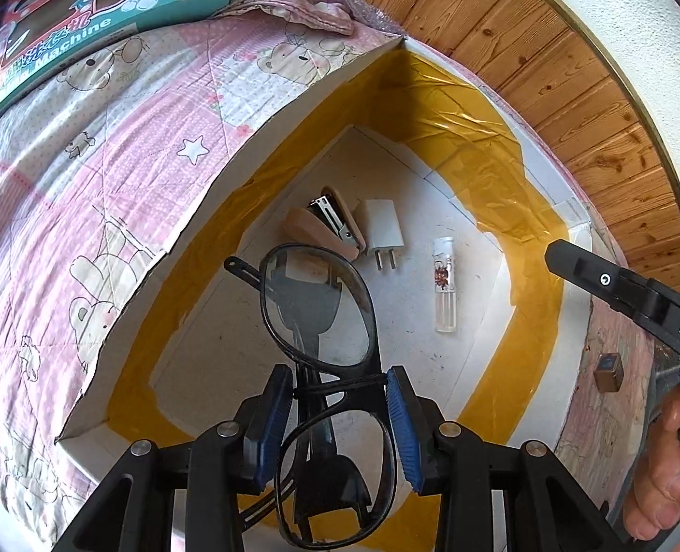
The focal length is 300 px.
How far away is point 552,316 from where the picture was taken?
0.188 m

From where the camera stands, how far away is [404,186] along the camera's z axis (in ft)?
0.899

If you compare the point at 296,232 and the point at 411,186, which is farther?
the point at 411,186

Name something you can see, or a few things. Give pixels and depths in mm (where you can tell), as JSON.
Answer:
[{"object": "taped white box", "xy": [484, 172], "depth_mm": 235}, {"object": "lighter", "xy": [446, 290], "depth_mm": 256}, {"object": "bed", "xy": [50, 220]}]

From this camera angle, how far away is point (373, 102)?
0.232 meters

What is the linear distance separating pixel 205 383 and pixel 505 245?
312mm

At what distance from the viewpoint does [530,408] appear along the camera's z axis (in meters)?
0.155

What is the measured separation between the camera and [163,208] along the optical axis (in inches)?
7.92

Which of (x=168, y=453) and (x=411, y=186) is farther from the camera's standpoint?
(x=411, y=186)

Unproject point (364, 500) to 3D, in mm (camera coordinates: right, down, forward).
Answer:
(10, 95, 100)

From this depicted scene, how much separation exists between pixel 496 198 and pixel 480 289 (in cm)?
9.3

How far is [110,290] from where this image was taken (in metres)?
0.175

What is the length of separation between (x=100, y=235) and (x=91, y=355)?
94mm

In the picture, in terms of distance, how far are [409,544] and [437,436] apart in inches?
6.36

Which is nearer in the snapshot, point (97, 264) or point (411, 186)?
point (97, 264)

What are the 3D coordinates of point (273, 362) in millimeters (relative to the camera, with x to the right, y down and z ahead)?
(-47, 61, 202)

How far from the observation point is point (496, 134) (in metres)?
0.195

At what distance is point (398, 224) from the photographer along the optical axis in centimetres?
23.7
